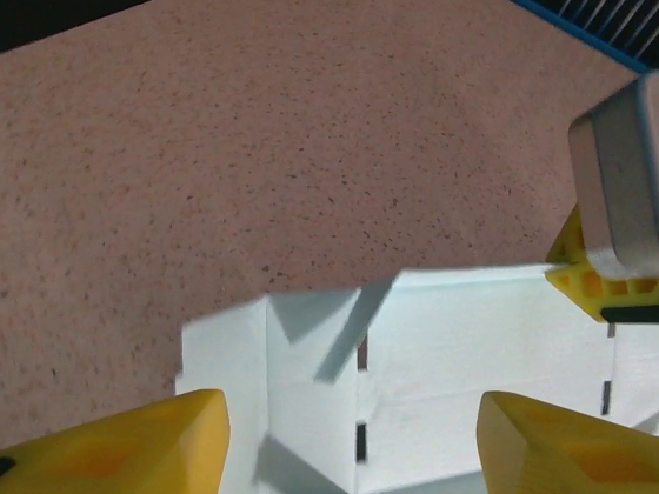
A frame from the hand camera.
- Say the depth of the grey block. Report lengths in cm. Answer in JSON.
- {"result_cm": 8.8}
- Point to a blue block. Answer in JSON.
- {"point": null}
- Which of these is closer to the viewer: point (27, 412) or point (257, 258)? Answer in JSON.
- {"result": "point (27, 412)"}
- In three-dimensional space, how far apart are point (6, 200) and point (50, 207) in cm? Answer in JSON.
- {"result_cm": 2.4}
